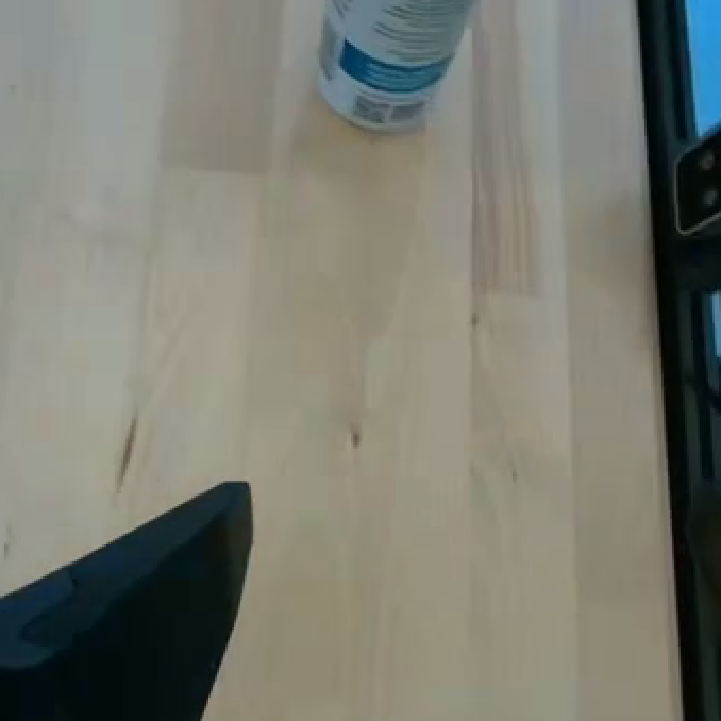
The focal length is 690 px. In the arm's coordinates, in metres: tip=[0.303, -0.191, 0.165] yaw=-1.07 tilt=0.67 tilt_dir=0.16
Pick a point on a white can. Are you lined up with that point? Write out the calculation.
White can: pixel (388, 39)
Spot straight below the gripper: (319, 555)
Offset right in the picture ≈ 0.012 m
Offset up in the picture ≈ 0.186 m
Picture right, in the arm's axes = (cos(yaw), sin(yaw)) = (cos(-1.07), sin(-1.07)) = (0.480, -0.877)
Picture up, in the arm's axes = (-sin(yaw), cos(yaw)) = (0.877, 0.480)
Move = offset right × picture right + offset up × picture up = 0.012 × (0.480, -0.877) + 0.186 × (0.877, 0.480) = (0.169, 0.079) m
New position = tip + move = (0.303, -0.191) + (0.169, 0.079) = (0.472, -0.112) m
Distance to move = √(0.169² + 0.079²) = 0.187 m
Lined up (within 0.02 m)? 0.187 ≥ 0.02, so no
